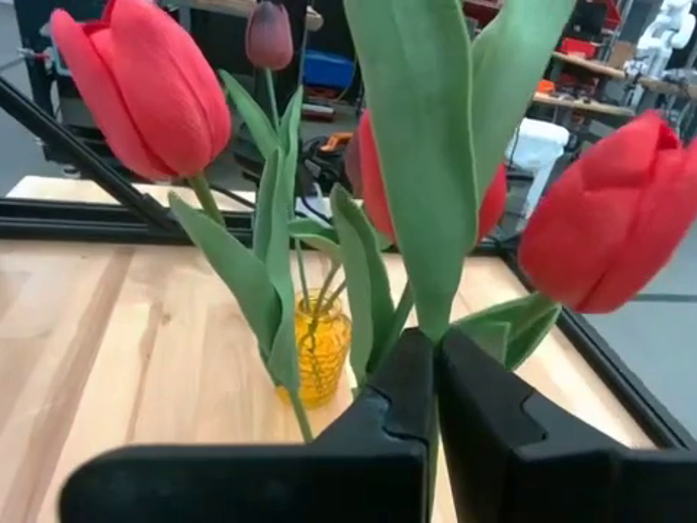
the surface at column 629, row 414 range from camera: 478 mm
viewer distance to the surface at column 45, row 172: 2618 mm
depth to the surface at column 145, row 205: 619 mm
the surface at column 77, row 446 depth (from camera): 381 mm
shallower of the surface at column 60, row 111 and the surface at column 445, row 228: the surface at column 445, row 228
